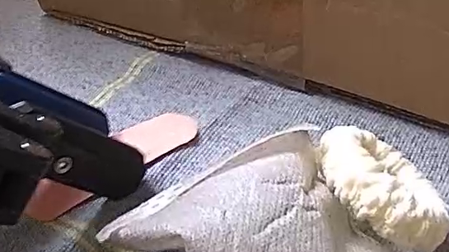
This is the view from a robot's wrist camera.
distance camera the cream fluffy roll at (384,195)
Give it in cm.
approximately 16.1cm
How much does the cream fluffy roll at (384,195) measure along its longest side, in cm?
approximately 4.5cm
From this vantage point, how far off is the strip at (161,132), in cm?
approximately 22.0cm
